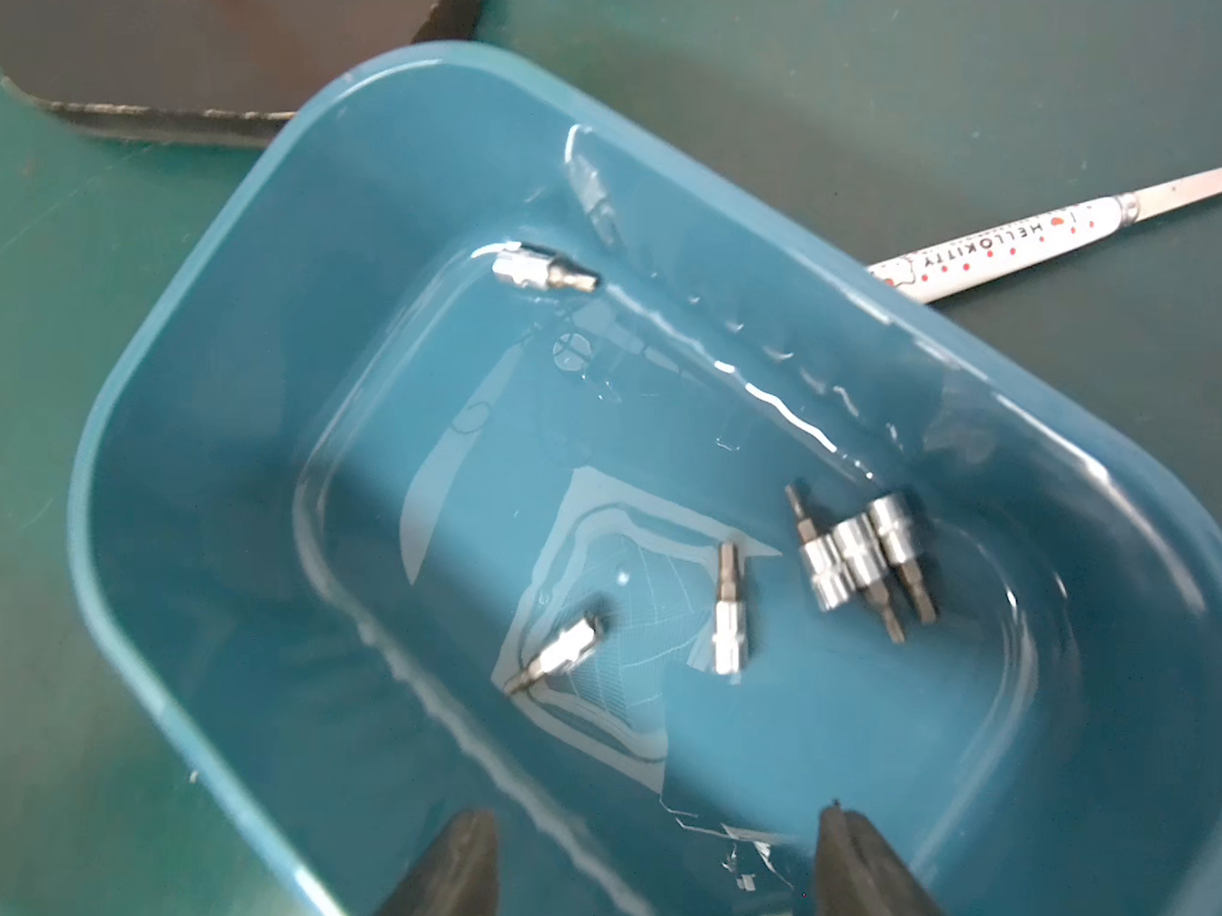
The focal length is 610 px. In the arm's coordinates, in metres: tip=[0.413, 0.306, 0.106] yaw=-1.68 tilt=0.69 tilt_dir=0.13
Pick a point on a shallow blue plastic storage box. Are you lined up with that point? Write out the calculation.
Shallow blue plastic storage box: at (399, 458)
Spot straight below the gripper: (694, 755)
Gap right in the picture ~ -0.099 m
Gap up in the picture ~ 0.088 m
Picture right, in the arm's axes = (cos(yaw), sin(yaw)) = (cos(-1.68), sin(-1.68)) = (-0.109, -0.994)
Picture up, in the arm's axes = (-sin(yaw), cos(yaw)) = (0.994, -0.109)
Move = gap right * picture right + gap up * picture up = -0.099 * (-0.109, -0.994) + 0.088 * (0.994, -0.109) = (0.098, 0.089) m
Goal = tip + move = (0.413, 0.306) + (0.098, 0.089) = (0.511, 0.395) m
Length of the move = sqrt(0.098**2 + 0.089**2) = 0.132 m
Lined up (within 0.02 m)? 0.132 >= 0.02, so no
